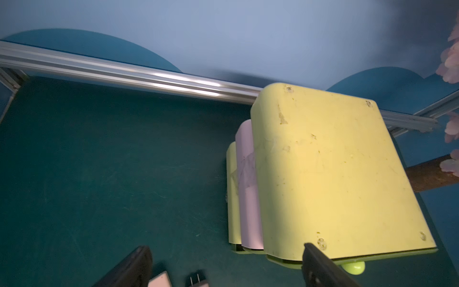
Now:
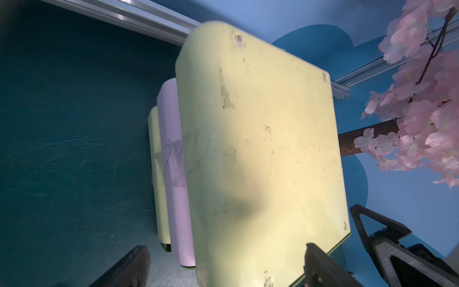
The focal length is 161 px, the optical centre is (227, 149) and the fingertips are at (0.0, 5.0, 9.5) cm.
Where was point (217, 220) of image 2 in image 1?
[278, 190]
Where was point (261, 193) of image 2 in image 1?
[310, 176]
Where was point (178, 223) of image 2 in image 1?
[248, 213]
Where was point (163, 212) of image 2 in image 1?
[235, 218]
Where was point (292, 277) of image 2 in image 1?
[346, 249]
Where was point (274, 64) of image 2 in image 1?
[316, 97]
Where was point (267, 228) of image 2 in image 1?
[317, 200]
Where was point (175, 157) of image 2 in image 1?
[247, 167]
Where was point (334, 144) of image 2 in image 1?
[390, 155]
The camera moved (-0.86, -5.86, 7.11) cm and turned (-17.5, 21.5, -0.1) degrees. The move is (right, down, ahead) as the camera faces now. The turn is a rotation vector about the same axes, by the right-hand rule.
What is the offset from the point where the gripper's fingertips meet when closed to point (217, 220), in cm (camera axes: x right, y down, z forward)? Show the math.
Match in image 1: (278, 190)
Lens distortion: small
With the camera's turn undone = (278, 190) rotated by (17.5, -21.5, 0.1) degrees = (215, 139)
Parallax in y = 139 - 220 = -81 px
Pixels from centre = 139 - 149 = -10 px
Depth = (focal length * move down - pixels from centre * move ahead) / parallax = (161 * (-5.86) - (-10) * 7.11) / (-81) = (-943.46 - (-71.1)) / (-81) = -872.36 / (-81) = 10.8 cm
Right of the camera ~ -0.7 cm
Down from the camera ~ 4.5 cm
Offset = (right, down, depth) - fingertips = (-0.7, 4.5, 10.8) - (0.0, 5.0, 9.5) = (-0.7, -0.5, 1.3) cm
Is that point where the fingertips would close? maybe
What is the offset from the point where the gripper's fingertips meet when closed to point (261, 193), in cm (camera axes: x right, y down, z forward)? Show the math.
Match in image 1: (310, 176)
Lens distortion: small
With the camera's turn undone = (310, 176) rotated by (17.5, -21.5, 0.1) degrees = (243, 126)
Parallax in y = 126 - 193 = -67 px
Pixels from centre = 126 - 149 = -23 px
Depth = (focal length * move down - pixels from centre * move ahead) / parallax = (161 * (-5.86) - (-23) * 7.11) / (-67) = (-943.46 - (-163.53)) / (-67) = -779.93 / (-67) = 11.6 cm
Right of the camera ~ 2.5 cm
Down from the camera ~ 3.0 cm
Offset = (right, down, depth) - fingertips = (2.5, 3.0, 11.6) - (0.0, 5.0, 9.5) = (2.5, -2.0, 2.1) cm
Is that point where the fingertips would close? no
